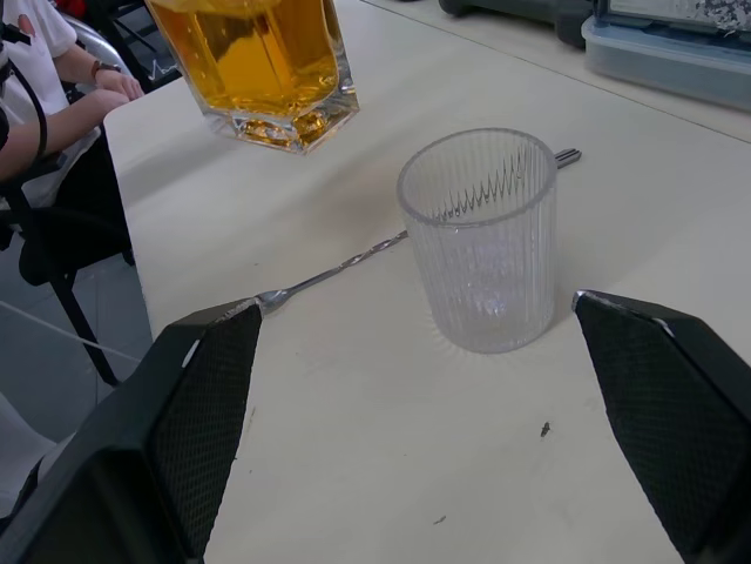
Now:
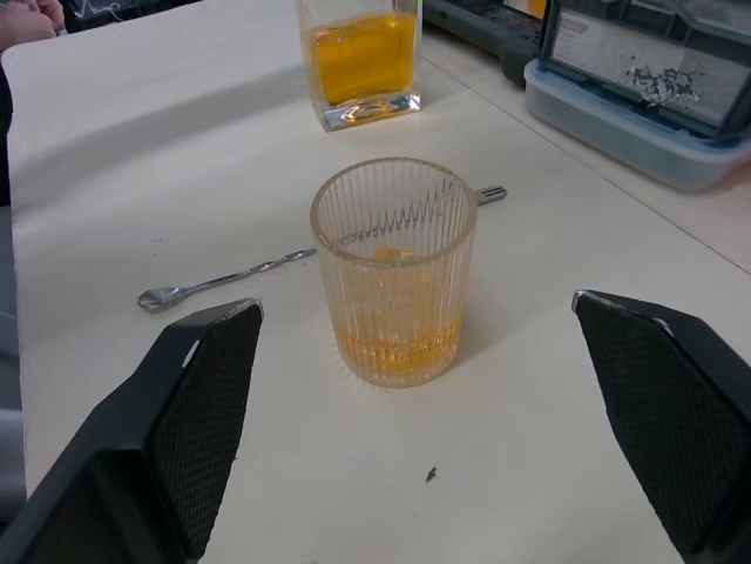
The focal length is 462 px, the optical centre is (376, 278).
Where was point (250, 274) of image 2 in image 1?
[343, 268]
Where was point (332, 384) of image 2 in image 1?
[435, 357]
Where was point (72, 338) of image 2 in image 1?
hidden
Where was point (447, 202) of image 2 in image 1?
[524, 164]
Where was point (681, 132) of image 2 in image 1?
out of view
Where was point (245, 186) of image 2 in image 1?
[326, 191]
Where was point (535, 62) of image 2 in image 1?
[592, 19]
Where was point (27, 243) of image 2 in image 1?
[149, 271]
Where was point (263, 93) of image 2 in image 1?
hidden
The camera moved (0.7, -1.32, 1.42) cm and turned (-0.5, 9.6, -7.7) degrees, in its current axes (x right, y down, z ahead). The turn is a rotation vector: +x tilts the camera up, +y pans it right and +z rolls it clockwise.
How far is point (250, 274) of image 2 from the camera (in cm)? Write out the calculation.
Same point in image 1: (343, 268)
Lens distortion: small
Corrected for the turn = (343, 268) rotated by (0.5, -9.6, 7.7) degrees = (266, 254)
Disparity in y = 254 − 274 = -20 px
Pixels from centre = 254 − 278 = -24 px
Depth = (focal length × move down − pixels from centre × move ahead) ÷ disparity = (462 × (-1.32) − (-24) × 1.42) ÷ (-20) = (-609.84 − (-34.08)) ÷ (-20) = -575.76 ÷ (-20) = 28.8 cm
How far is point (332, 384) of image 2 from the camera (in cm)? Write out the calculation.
Same point in image 1: (435, 357)
Lens distortion: small
Corrected for the turn = (435, 357) rotated by (0.5, -9.6, 7.7) degrees = (347, 354)
Disparity in y = 354 − 384 = -30 px
Pixels from centre = 354 − 278 = 76 px
Depth = (focal length × move down − pixels from centre × move ahead) ÷ disparity = (462 × (-1.32) − 76 × 1.42) ÷ (-30) = (-609.84 − 107.92) ÷ (-30) = -717.76 ÷ (-30) = 23.9 cm
